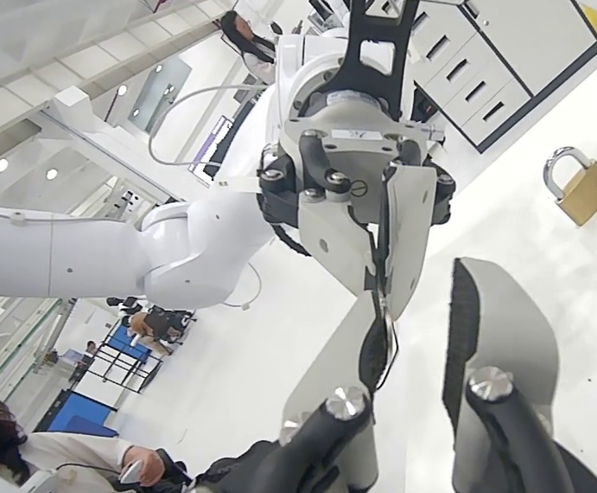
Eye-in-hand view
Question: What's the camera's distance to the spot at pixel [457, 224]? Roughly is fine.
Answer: Approx. 50 cm.

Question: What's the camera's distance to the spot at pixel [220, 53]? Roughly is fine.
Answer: Approx. 637 cm.

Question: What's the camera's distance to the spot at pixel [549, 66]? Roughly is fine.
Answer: Approx. 185 cm.

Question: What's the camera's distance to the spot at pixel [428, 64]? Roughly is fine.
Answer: Approx. 206 cm.

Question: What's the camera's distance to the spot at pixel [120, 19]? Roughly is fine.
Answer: Approx. 592 cm.

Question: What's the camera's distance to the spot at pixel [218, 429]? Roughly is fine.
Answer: Approx. 318 cm.

